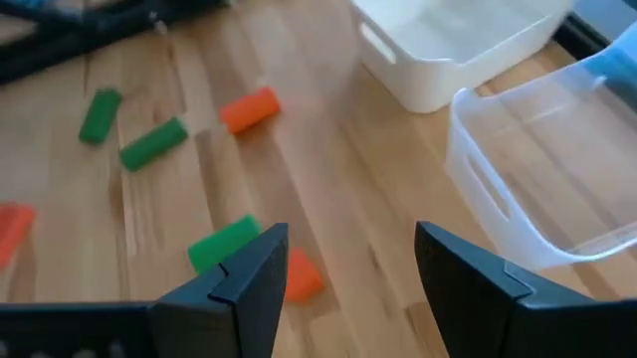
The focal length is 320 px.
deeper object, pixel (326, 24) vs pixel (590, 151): pixel (326, 24)
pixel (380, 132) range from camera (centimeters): 33.5
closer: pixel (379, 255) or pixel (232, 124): pixel (379, 255)
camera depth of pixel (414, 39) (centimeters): 38.5
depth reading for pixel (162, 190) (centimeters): 34.0
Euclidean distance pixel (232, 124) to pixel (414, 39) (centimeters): 23.7
